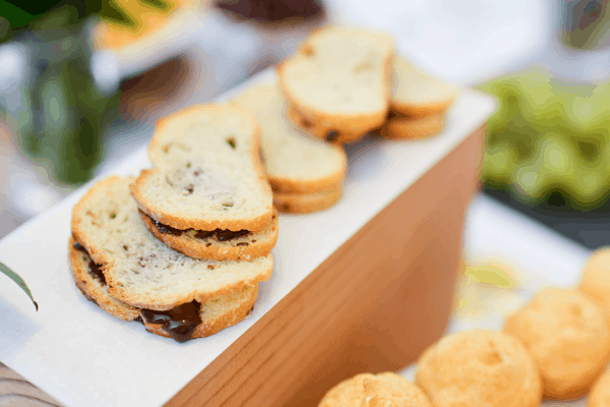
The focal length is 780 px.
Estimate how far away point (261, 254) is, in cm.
28.7
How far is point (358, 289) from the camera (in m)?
0.337
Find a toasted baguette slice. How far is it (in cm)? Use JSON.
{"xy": [149, 254], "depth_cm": 29.2}
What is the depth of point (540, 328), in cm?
33.3
